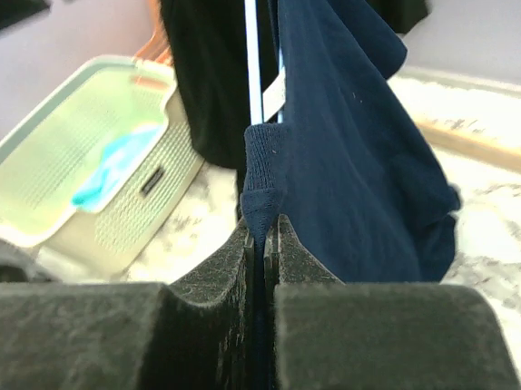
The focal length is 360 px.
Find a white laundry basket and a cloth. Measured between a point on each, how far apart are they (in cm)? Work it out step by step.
White laundry basket: at (117, 94), depth ≈ 78.6 cm
Cloth: at (195, 36), depth ≈ 39.5 cm
Gap across the image ≈ 26.8 cm
Depth gap = 78.6 - 39.5 = 39.1 cm
Total distance = √(gap across the image² + depth gap²) = √(26.8² + 39.1²) = 47.4 cm
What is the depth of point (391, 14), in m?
0.649
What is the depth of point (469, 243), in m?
0.556
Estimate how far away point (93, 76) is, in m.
0.737
